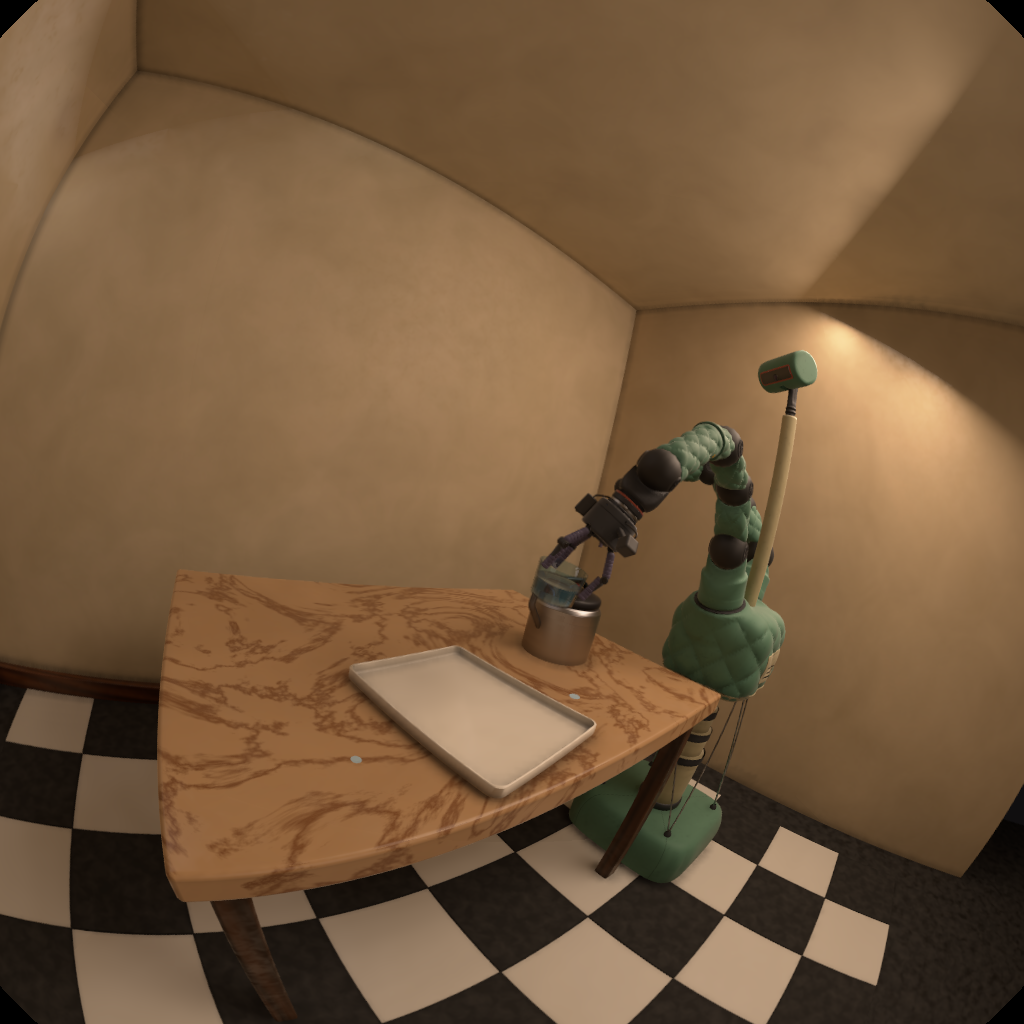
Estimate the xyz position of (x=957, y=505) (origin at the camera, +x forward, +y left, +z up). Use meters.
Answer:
(1.081, -1.923, 0.028)

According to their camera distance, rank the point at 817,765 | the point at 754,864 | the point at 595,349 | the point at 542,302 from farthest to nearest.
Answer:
1. the point at 595,349
2. the point at 542,302
3. the point at 817,765
4. the point at 754,864

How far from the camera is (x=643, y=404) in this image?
2.463m

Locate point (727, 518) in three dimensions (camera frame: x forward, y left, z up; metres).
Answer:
(1.034, -0.582, -0.018)

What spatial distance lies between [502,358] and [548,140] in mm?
1074

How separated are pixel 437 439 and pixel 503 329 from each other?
2.142ft

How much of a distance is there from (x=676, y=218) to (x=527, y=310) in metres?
0.897

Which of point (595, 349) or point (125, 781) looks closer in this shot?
point (125, 781)

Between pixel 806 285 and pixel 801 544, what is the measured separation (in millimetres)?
1311

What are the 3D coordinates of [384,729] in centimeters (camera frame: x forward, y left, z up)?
(58.2, 20.1, -34.3)

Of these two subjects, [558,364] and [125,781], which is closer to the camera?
[125,781]

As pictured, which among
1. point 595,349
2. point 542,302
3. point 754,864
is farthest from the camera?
point 595,349

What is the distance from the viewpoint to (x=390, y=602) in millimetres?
1165

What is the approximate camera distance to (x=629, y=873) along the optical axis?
1.041 meters

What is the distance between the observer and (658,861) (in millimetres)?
994

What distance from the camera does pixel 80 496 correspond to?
0.935 m

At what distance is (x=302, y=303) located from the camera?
1343mm

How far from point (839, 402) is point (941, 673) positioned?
1360 mm

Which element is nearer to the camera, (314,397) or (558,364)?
(314,397)

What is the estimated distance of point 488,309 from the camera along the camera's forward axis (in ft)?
6.139

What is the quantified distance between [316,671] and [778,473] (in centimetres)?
135.1

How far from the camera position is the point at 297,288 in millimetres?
1312

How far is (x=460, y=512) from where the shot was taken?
2.030 metres
